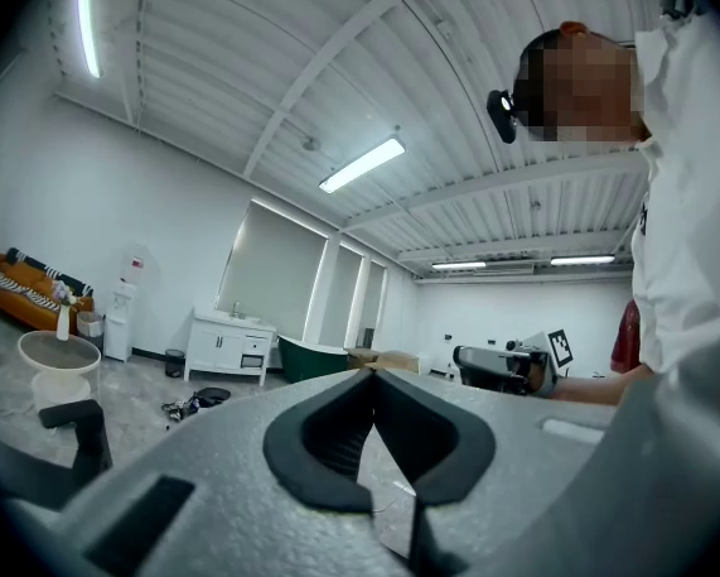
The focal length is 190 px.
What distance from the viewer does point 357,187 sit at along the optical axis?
8.327 ft

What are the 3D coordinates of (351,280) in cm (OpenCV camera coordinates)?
(-19.5, -16.5, 415.9)

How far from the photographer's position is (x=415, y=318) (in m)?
5.24

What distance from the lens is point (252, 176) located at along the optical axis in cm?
236.5

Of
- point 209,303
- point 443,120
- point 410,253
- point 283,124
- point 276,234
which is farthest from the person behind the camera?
point 410,253

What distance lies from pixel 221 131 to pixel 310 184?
1.46 meters

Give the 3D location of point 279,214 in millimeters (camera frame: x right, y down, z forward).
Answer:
(-1394, -1256, 3002)

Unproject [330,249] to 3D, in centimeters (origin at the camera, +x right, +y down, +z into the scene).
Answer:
(-58.0, -77.3, 370.5)

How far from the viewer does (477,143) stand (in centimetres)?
136.5

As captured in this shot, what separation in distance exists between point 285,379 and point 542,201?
4.48 metres

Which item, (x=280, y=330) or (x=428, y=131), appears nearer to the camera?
(x=428, y=131)

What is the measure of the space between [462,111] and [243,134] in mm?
2410

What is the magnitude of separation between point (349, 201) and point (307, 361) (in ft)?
8.31

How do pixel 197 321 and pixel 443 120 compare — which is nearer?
pixel 443 120

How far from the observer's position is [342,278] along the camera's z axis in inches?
157.23

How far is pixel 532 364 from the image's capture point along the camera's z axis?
18.6 centimetres

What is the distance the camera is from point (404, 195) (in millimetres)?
2484

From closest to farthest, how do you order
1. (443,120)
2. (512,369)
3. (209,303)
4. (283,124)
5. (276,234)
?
(512,369), (443,120), (283,124), (209,303), (276,234)

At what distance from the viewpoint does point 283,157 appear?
6.918 feet

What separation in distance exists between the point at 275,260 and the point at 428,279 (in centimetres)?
369.3

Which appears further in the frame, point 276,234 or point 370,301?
point 370,301

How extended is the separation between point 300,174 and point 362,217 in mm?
1254

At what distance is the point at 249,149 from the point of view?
1.99 meters
